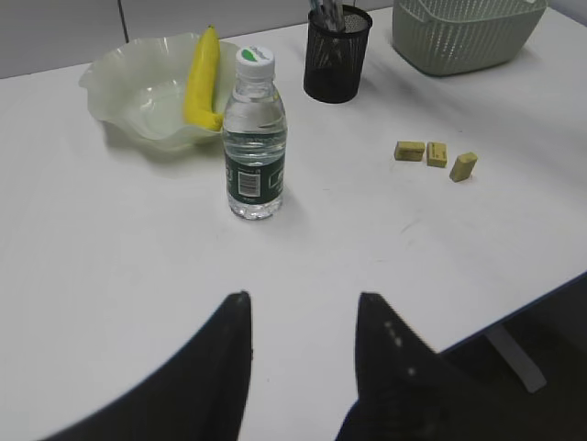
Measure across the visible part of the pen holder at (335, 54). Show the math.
Actual span ~ 7.3 cm
Opposite edges: (306, 52), (363, 56)
Apparent span = sqrt((363 - 306)**2 + (56 - 52)**2) = 57 px
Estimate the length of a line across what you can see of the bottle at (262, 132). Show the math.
Actual span ~ 5.6 cm
Opposite edges: (223, 132), (286, 132)
Apparent span = 286 - 223 = 63 px
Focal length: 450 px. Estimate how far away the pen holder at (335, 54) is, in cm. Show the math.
Distance = focal length * actual span / apparent span = 450 * 7.3 / 57 = 57.6 cm
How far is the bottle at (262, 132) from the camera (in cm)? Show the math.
Distance = focal length * actual span / apparent span = 450 * 5.6 / 63 = 40.0 cm
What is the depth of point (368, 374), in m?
0.104
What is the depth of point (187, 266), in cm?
42.3
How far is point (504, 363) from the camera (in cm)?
112.0
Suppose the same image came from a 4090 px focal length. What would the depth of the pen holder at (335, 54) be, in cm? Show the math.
Distance = focal length * actual span / apparent span = 4090 * 7.3 / 57 = 523.8 cm
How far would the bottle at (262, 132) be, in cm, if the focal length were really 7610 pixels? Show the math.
Distance = focal length * actual span / apparent span = 7610 * 5.6 / 63 = 676.4 cm
